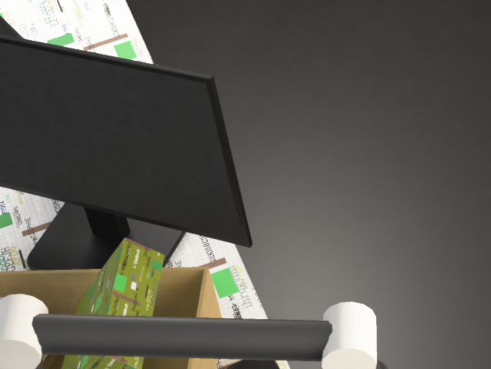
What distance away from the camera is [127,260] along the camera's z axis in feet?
6.702

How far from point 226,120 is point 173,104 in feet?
4.810

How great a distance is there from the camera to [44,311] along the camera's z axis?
1735mm

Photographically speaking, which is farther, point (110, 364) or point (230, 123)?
point (230, 123)

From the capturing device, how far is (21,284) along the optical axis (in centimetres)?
223.2

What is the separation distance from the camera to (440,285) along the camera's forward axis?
3.077 metres

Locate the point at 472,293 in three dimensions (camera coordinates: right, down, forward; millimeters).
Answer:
(455, 217, 3050)

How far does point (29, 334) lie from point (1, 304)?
58mm

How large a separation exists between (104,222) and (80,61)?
0.359 m

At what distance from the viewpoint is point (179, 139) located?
2110 millimetres

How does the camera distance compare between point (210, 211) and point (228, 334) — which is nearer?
point (228, 334)

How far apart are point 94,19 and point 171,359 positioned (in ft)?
2.718

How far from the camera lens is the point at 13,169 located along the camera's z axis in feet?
7.696

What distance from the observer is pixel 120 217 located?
2.351 m

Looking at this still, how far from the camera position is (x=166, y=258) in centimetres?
234.0

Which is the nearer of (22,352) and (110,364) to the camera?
(22,352)

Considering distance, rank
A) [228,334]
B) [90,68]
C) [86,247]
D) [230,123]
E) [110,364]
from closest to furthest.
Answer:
[228,334] → [110,364] → [90,68] → [86,247] → [230,123]

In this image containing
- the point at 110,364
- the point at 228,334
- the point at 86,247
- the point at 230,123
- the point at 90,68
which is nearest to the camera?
the point at 228,334

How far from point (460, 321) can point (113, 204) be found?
3.194 feet

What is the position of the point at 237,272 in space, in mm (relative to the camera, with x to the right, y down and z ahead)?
(-12, 133, 2309)

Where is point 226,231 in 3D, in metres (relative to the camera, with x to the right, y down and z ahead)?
(-0.027, 0.069, 2.217)

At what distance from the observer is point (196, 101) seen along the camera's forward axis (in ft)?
6.676

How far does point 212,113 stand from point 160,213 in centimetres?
27.1
